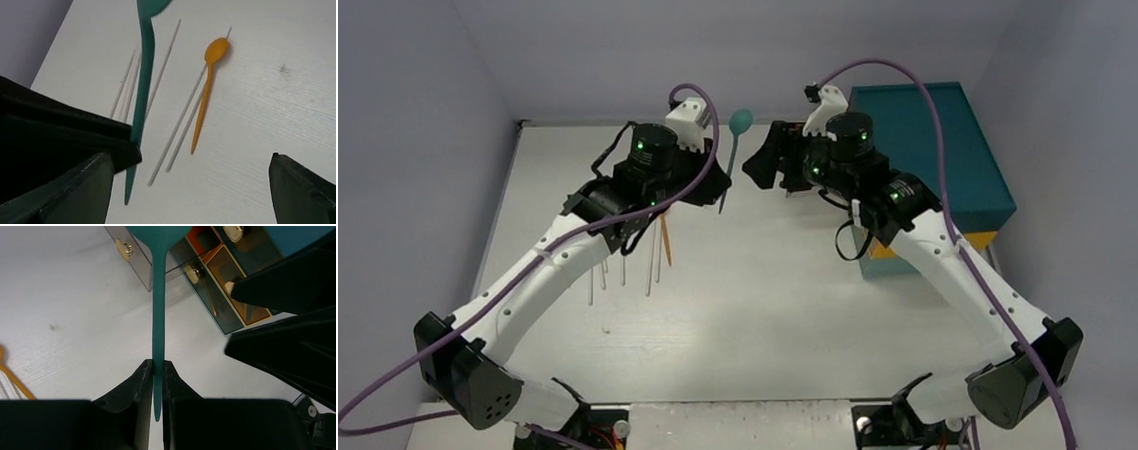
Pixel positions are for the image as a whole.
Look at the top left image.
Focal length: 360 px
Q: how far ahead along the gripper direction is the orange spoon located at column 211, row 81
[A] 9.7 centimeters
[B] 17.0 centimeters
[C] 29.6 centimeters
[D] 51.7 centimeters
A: C
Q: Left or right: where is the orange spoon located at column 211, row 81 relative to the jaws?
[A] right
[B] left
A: A
